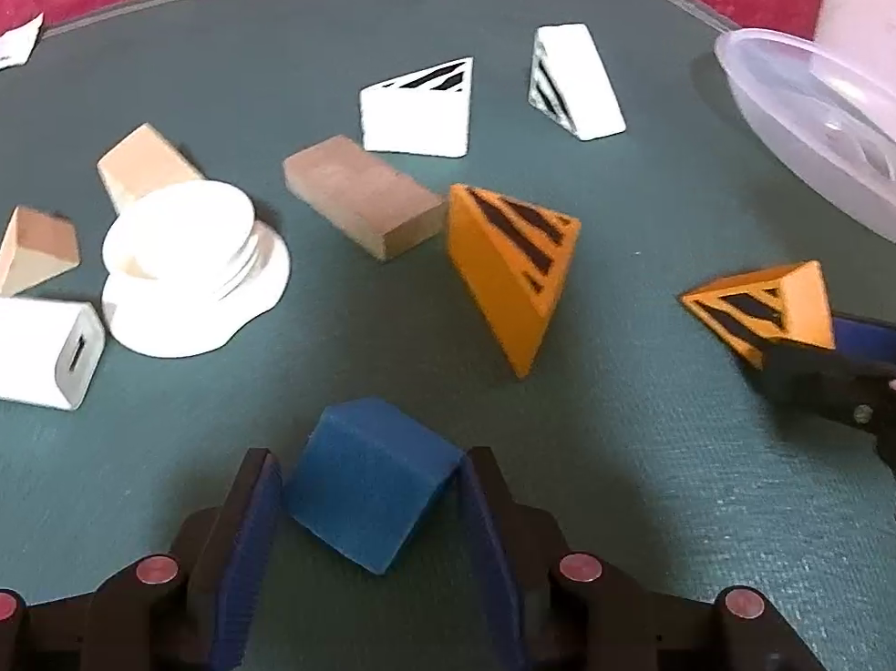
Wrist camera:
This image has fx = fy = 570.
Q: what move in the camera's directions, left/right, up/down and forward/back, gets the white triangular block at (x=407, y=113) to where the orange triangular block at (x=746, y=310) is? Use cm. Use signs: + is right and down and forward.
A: 10.2, 8.1, -6.9
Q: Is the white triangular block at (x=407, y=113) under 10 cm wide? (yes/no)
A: Yes
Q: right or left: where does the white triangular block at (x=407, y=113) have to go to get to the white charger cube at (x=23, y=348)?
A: left
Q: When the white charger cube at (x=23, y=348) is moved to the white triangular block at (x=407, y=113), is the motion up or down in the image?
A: up
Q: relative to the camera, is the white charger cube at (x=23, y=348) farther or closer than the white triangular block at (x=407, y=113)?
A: closer
